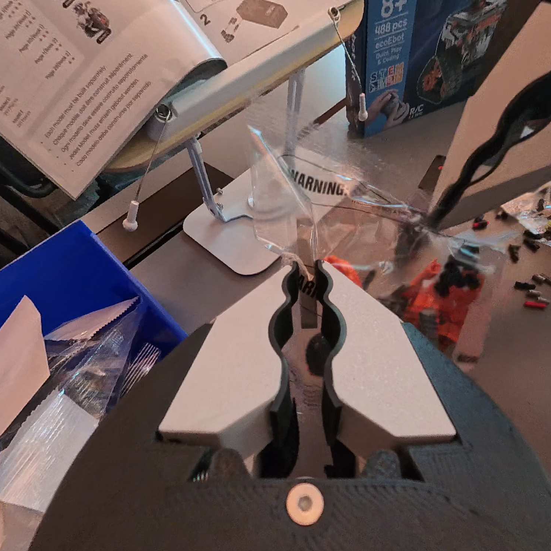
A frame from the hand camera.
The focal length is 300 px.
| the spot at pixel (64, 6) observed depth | 22.7 centimeters |
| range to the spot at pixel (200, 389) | 7.4 centimeters |
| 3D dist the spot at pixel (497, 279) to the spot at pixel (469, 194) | 5.3 centimeters |
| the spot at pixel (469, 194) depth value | 14.6 centimeters |
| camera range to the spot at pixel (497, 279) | 15.8 centimeters |
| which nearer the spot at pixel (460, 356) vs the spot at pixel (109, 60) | the spot at pixel (460, 356) |
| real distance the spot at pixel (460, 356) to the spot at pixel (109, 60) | 30.2 centimeters |
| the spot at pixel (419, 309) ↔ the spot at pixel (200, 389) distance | 12.9 centimeters |
